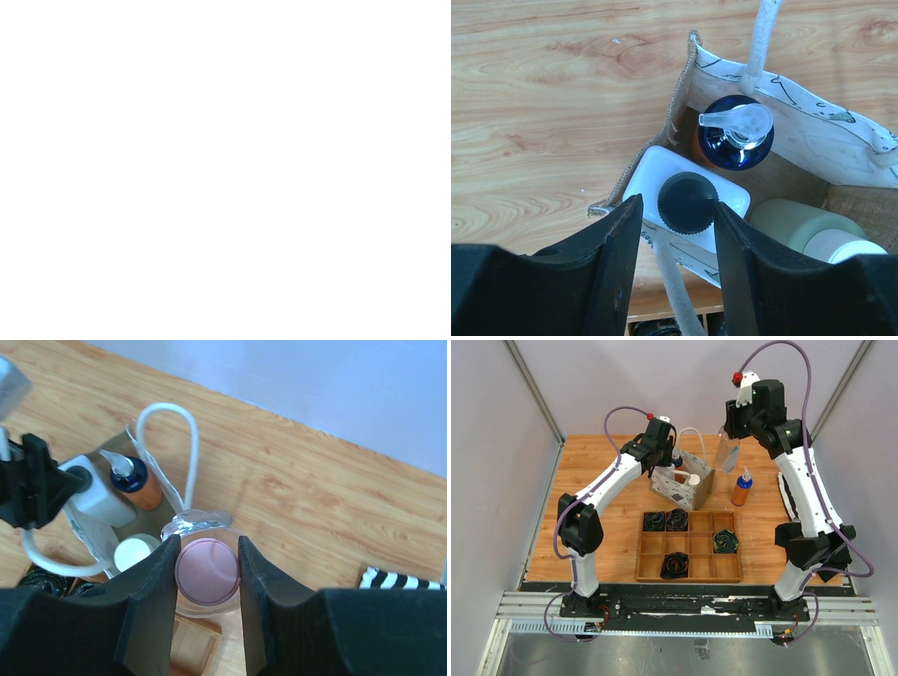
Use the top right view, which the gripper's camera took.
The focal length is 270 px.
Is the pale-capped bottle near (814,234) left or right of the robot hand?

right

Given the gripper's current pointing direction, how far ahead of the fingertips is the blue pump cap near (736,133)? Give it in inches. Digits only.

1.7

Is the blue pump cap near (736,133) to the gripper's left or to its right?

right

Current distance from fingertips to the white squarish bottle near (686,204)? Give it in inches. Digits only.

0.2

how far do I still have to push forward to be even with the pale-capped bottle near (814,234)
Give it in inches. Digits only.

0.6

